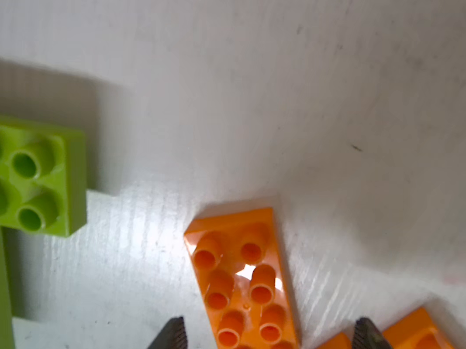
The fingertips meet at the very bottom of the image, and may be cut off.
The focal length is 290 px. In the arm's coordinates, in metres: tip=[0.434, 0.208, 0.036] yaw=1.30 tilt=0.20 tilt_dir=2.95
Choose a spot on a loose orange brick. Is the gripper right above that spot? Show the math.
Loose orange brick: pixel (243, 291)
Spot straight below the gripper: (267, 309)
Gap right in the picture: about -0.009 m
Gap up in the picture: about 0.006 m
Picture right, in the arm's axes = (cos(yaw), sin(yaw)) = (cos(1.30), sin(1.30)) = (0.267, 0.964)
Picture up, in the arm's axes = (-sin(yaw), cos(yaw)) = (-0.964, 0.267)
Move = gap right * picture right + gap up * picture up = -0.009 * (0.267, 0.964) + 0.006 * (-0.964, 0.267) = (-0.008, -0.007) m
Goal = tip + move = (0.434, 0.208) + (-0.008, -0.007) = (0.426, 0.201) m
Length of the move = sqrt((-0.008)^2 + (-0.007)^2) = 0.011 m
Lined up (within 0.02 m)? 0.011 < 0.02, so yes
